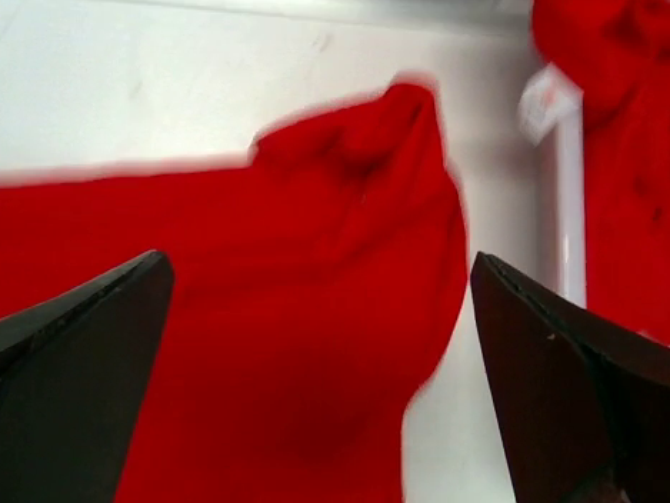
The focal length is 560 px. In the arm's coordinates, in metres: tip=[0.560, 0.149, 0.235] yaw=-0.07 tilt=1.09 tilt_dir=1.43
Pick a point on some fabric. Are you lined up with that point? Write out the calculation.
Fabric: pixel (317, 255)
Going straight down, the gripper lands at: (290, 293)
Offset right in the picture ≈ 0.016 m
Offset up in the picture ≈ 0.024 m
Picture right, in the arm's axes = (cos(yaw), sin(yaw)) = (cos(-0.07), sin(-0.07)) = (0.998, -0.070)
Picture up, in the arm's axes = (-sin(yaw), cos(yaw)) = (0.070, 0.998)
Move = offset right × picture right + offset up × picture up = 0.016 × (0.998, -0.070) + 0.024 × (0.070, 0.998) = (0.018, 0.023) m
Goal = tip + move = (0.560, 0.149) + (0.018, 0.023) = (0.578, 0.172) m
Distance to move = √(0.018² + 0.023²) = 0.029 m
Lined up (within 0.02 m)? 0.029 ≥ 0.02, so no
